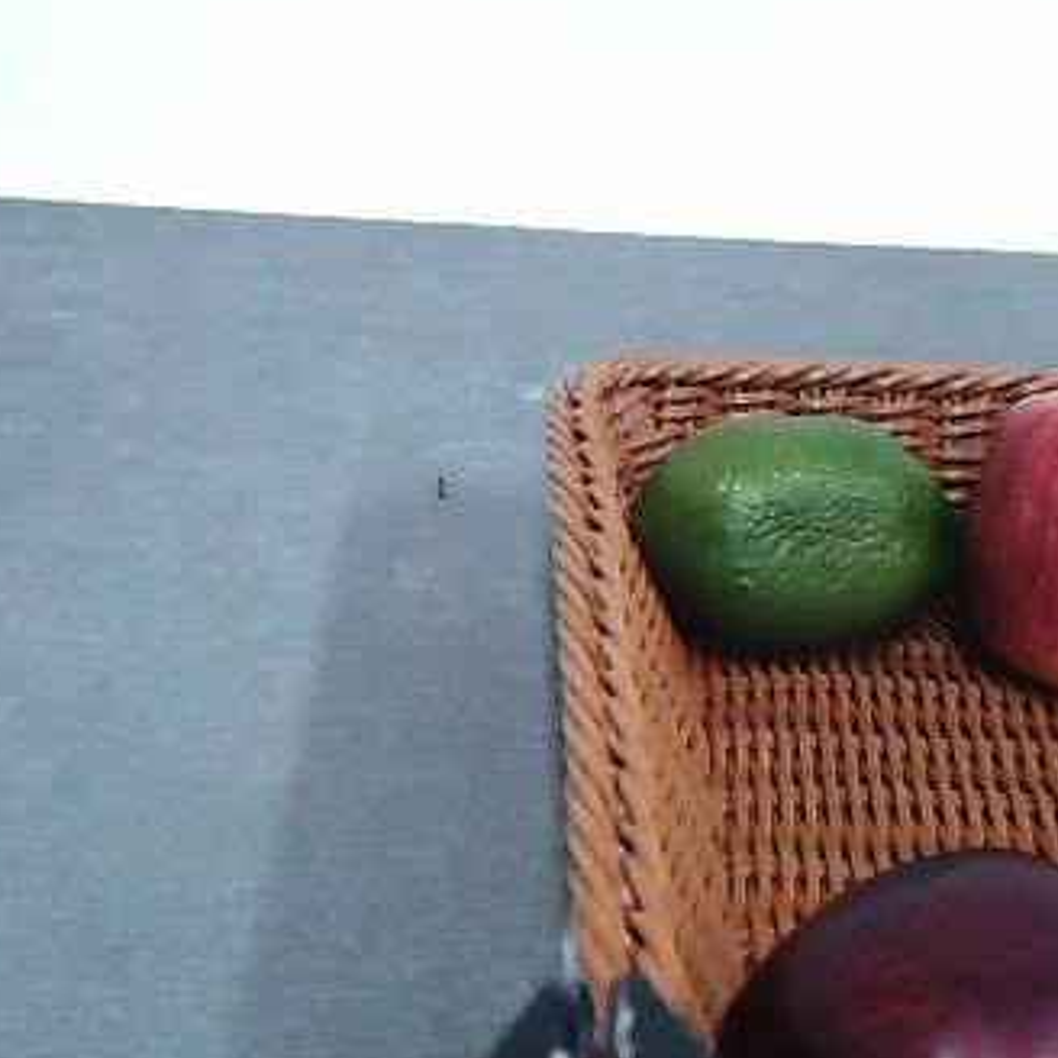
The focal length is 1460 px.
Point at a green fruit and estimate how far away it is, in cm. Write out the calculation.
Position in the image: (785, 527)
Edges: (795, 417), (795, 643)
Size in pixels = 643 - 417 = 226 px
Real size ≈ 5.5 cm
Depth = focal length · real size / size in pixels = 1460 · 5.5 / 226 = 35.5 cm
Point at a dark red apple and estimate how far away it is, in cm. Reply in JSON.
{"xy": [966, 1040], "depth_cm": 19.2}
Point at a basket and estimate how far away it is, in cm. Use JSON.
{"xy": [743, 785], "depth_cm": 32.6}
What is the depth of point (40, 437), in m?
0.477
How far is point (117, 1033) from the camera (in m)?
0.269
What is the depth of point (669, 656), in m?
0.335
